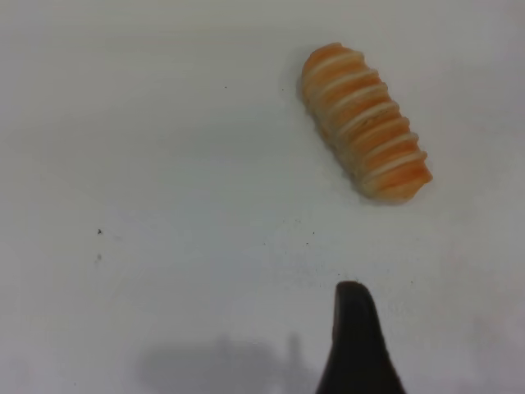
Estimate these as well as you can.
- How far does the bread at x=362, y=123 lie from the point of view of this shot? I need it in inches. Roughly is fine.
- That's 16 inches.
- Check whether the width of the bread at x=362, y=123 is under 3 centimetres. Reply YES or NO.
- NO
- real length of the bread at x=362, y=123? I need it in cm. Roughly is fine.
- I'd put the bread at x=362, y=123 at 15 centimetres.
